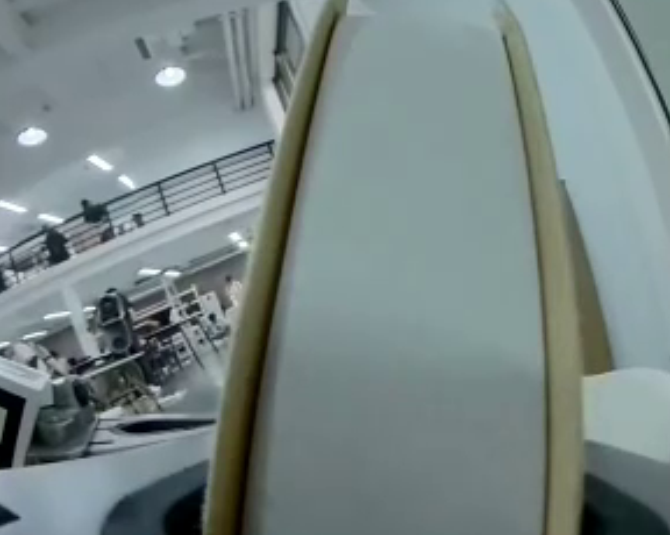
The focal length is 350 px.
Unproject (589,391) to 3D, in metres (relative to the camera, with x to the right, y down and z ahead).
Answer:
(0.696, 0.364, 0.806)

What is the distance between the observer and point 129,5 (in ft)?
5.15

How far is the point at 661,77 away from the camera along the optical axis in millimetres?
741

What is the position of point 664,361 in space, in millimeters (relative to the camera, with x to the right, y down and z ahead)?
(1141, 361, 910)

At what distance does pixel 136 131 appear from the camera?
5.49 m

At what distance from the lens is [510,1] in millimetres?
981

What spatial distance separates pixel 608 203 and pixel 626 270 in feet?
0.83

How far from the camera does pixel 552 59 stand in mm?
937

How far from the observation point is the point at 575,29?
2.619 feet

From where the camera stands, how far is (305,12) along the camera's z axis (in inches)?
112.34

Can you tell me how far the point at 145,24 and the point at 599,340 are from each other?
2.78 metres

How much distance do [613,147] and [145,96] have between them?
6.72 meters

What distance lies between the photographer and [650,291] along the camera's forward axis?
2.955 ft

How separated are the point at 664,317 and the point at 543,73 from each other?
96.0 cm

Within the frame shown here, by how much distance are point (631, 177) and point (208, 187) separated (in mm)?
7186

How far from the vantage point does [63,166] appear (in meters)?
5.31

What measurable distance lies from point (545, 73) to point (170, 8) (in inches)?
75.95

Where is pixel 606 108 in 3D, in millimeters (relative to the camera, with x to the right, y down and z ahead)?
(825, -490, 826)
